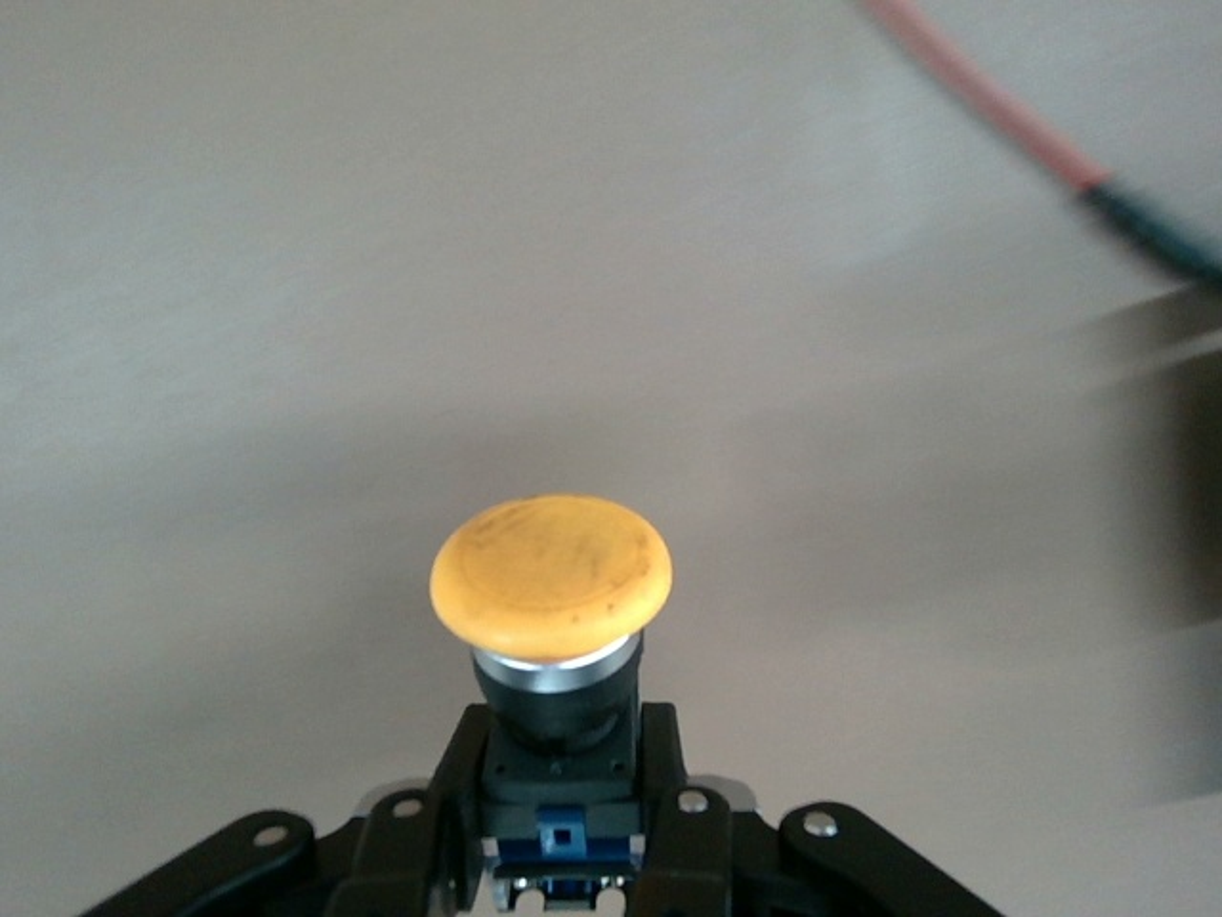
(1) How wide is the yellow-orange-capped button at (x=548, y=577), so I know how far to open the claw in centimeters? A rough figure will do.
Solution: 4
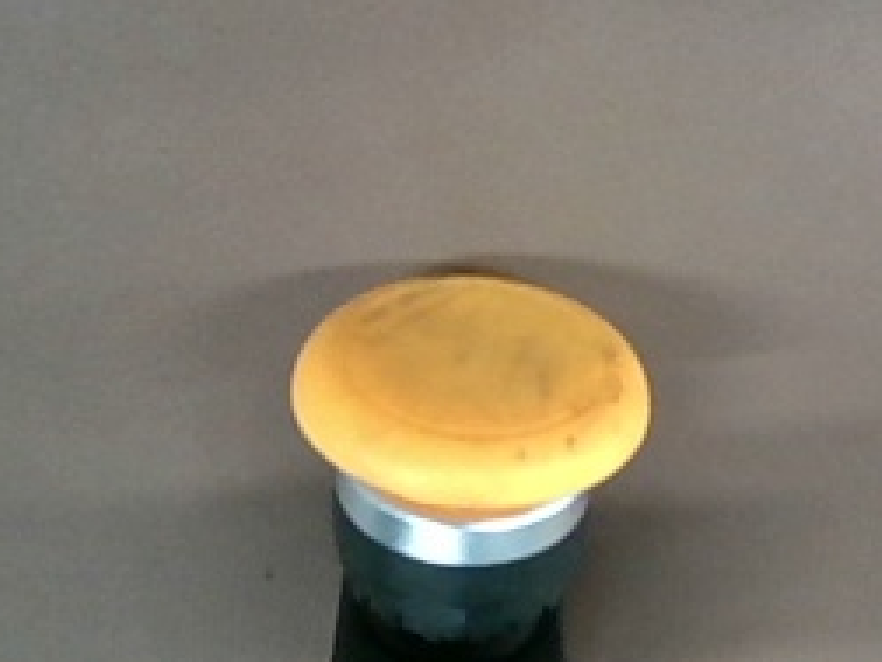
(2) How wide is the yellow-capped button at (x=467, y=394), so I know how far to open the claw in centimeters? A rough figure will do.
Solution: 4
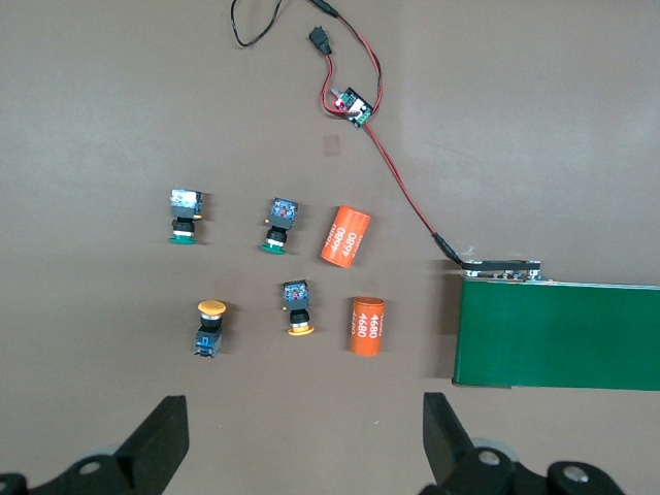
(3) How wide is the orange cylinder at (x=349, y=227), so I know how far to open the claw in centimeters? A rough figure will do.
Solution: 5
